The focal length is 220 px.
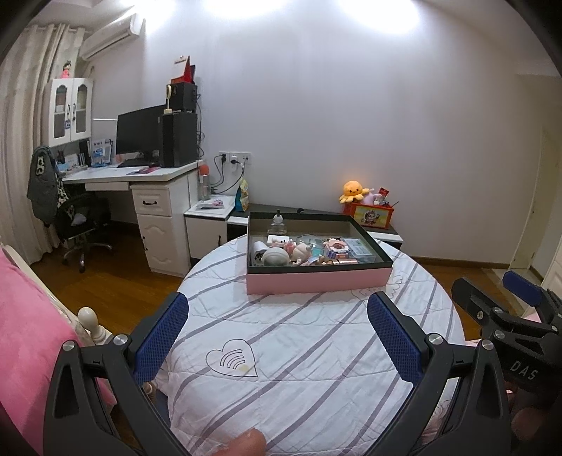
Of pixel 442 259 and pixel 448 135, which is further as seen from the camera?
pixel 442 259

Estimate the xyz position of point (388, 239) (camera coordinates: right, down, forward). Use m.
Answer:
(0.739, 0.055, 1.289)

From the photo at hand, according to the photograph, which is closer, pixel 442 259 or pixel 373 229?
pixel 373 229

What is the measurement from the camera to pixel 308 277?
1.198 ft

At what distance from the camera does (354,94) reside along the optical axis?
124.2 cm

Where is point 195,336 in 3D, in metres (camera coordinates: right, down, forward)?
(-0.115, 0.152, 0.271)

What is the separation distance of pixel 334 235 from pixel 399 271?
21.0cm

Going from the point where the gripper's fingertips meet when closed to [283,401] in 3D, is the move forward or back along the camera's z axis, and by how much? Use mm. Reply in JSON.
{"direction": "forward", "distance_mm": 65}

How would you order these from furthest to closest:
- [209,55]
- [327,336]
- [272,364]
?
[209,55] > [327,336] > [272,364]

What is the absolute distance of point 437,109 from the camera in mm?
1154

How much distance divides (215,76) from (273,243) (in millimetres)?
1501

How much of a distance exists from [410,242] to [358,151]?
94.7 cm

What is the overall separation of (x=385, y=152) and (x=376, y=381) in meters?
1.58

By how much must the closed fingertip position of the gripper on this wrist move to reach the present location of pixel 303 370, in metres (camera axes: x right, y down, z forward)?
(0.036, 0.146, 0.106)

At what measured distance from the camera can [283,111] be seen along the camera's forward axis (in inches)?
53.63

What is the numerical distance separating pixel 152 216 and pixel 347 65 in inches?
66.57

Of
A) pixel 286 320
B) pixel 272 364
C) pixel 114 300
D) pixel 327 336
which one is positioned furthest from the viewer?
pixel 114 300

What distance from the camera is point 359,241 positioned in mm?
498

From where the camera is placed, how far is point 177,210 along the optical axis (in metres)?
1.26

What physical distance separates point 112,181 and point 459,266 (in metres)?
3.23

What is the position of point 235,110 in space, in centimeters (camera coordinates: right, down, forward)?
(-29.3, -88.0, 138.4)

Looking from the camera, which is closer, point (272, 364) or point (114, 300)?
point (272, 364)

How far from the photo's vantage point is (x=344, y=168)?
4.909ft

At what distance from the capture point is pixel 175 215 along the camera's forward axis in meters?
1.24

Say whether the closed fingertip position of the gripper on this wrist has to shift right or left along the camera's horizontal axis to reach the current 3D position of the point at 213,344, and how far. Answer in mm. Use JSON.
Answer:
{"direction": "left", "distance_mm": 86}

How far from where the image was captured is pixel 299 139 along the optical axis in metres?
1.44

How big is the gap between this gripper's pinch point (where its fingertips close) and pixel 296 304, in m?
0.24
